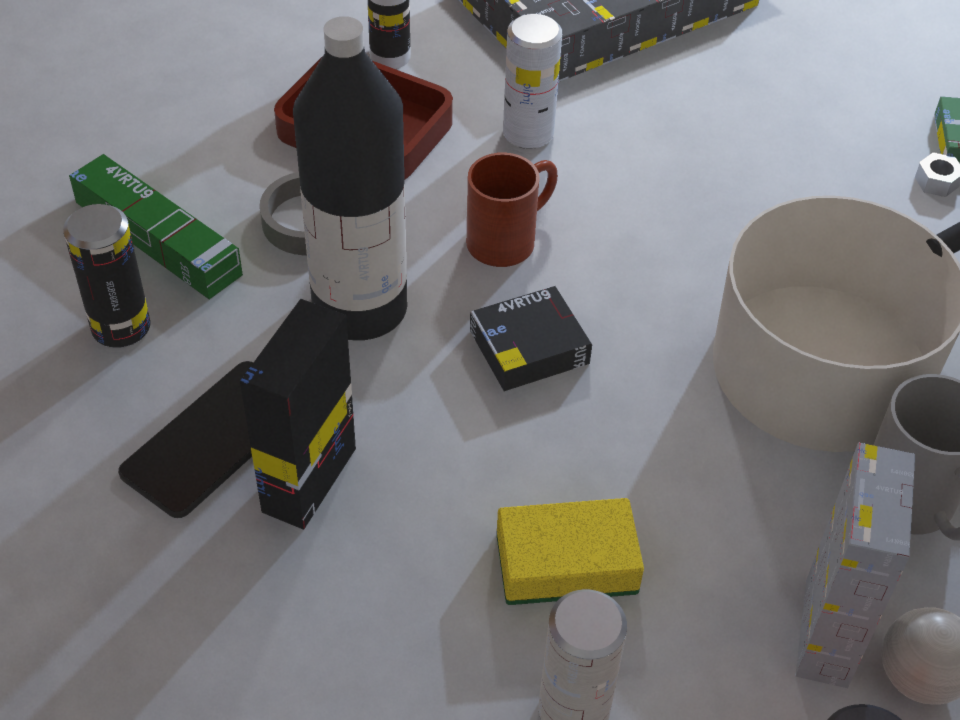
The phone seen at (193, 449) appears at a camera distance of 47.2 inches.
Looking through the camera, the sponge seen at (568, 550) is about 43.7 inches away.
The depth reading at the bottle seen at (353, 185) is 45.2 inches.
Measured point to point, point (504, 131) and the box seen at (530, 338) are 11.7 inches apart.
